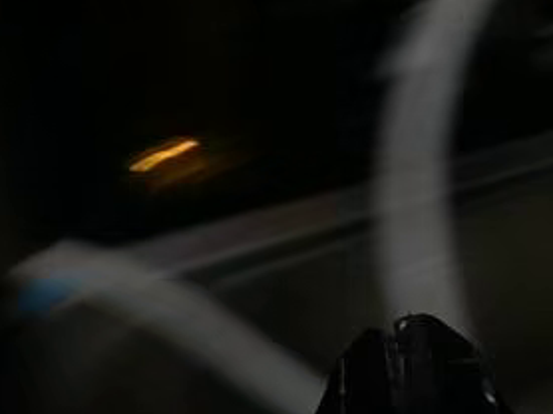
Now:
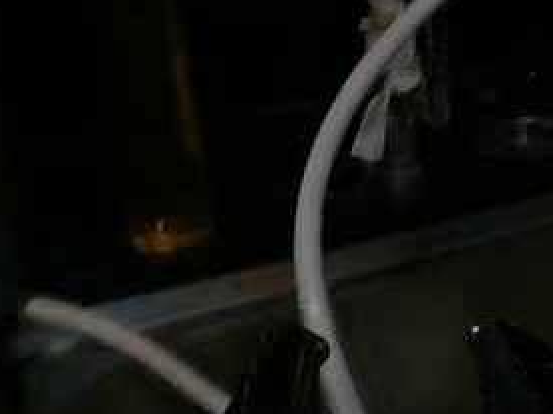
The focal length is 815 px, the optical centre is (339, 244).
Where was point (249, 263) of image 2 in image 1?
[292, 195]
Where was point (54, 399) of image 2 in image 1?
[88, 367]
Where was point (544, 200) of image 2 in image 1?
out of view
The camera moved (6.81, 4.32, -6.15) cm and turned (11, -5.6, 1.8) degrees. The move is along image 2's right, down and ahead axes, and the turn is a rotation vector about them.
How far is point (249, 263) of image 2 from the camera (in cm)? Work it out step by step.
Match in image 1: (292, 195)
Lens distortion: small
With the camera's turn undone = (292, 195) rotated by (-11, 5.6, -1.8) degrees = (373, 352)
Shift in x = 373 − 249 = 124 px
Pixels from centre = 373 − 339 = 34 px
Depth = (focal length × move right − pixels from centre × move ahead) / shift = (815 × 6.81 − 34 × (-6.15)) / 124 = (5550.15 − (-209.1)) / 124 = 5759.25 / 124 = 46.4 cm
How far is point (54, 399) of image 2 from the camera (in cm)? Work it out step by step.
Match in image 1: (88, 367)
Lens distortion: small
With the camera's turn undone = (88, 367) rotated by (-11, 5.6, -1.8) degrees = (170, 536)
Shift in y = 536 − 399 = 137 px
Pixels from centre = 536 − 244 = 292 px
Depth = (focal length × move down − pixels from centre × move ahead) / shift = (815 × 4.32 − 292 × (-6.15)) / 137 = (3520.8 − (-1795.8)) / 137 = 5316.6 / 137 = 38.8 cm
